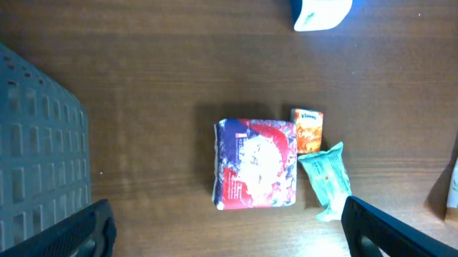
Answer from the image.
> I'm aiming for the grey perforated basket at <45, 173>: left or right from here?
For the grey perforated basket at <45, 173>, it's left.
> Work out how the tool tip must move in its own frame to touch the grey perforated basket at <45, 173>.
Go 18.9 cm left, 7.3 cm down and 12.0 cm forward.
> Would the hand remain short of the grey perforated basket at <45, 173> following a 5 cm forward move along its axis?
Yes
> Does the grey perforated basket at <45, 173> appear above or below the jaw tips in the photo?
In the photo, the grey perforated basket at <45, 173> is above the jaw tips.
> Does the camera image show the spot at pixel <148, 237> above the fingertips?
No.
